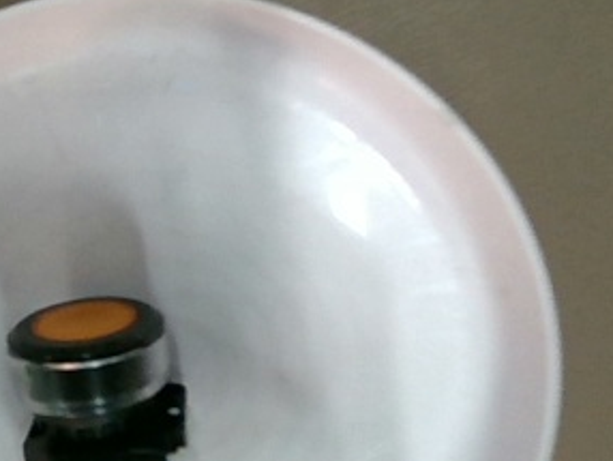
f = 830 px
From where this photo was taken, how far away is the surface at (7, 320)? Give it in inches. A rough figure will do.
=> 7 in.
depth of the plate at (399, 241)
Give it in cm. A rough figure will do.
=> 20 cm.
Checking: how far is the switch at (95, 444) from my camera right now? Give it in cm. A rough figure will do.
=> 17 cm.
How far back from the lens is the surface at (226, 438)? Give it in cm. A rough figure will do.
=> 20 cm.
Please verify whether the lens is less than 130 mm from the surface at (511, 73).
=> No.
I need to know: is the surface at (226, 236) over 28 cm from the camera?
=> No.
